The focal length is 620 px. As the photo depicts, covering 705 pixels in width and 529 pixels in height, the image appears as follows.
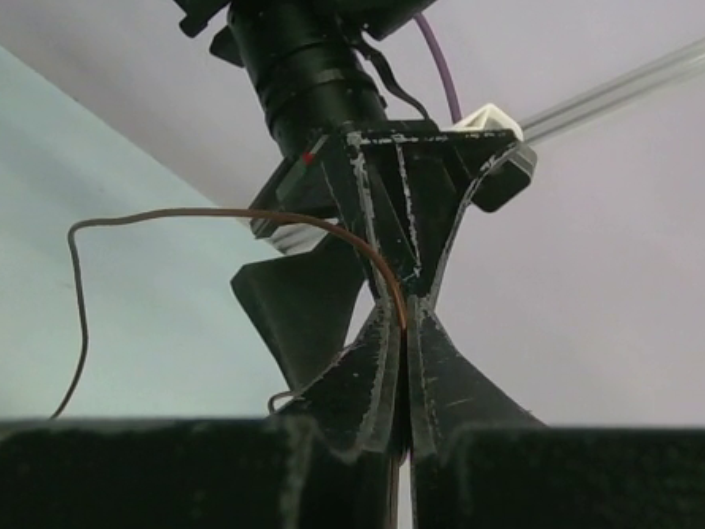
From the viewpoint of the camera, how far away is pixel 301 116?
0.293 meters

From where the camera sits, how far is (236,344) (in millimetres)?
859

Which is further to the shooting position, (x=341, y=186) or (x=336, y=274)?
(x=336, y=274)

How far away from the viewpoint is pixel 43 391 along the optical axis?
589 mm

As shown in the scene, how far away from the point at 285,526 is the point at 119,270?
29.11 inches

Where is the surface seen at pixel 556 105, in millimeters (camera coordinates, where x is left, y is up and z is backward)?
(-310, 242, -909)

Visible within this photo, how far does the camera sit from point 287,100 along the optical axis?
0.297 meters

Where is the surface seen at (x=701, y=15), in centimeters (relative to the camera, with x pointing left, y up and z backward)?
(-47.6, 34.2, -79.1)

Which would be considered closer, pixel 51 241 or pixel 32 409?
pixel 32 409

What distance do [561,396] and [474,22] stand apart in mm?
486

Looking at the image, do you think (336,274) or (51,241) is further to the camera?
(51,241)

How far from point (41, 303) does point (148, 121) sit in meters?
0.345

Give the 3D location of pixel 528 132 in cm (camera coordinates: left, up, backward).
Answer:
(-27.1, 20.4, -92.8)

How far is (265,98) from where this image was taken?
30.8cm

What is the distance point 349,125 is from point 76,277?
50.4cm

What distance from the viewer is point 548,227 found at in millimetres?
848

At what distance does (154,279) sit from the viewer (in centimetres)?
77.1

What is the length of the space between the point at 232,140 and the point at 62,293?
362mm

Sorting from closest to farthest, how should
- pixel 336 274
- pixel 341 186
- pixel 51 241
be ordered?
pixel 341 186
pixel 336 274
pixel 51 241

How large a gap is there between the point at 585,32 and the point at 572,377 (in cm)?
46.1

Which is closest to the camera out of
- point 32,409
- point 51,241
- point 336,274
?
point 336,274

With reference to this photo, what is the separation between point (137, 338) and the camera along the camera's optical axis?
0.710 m

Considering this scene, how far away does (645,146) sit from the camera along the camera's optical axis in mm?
819
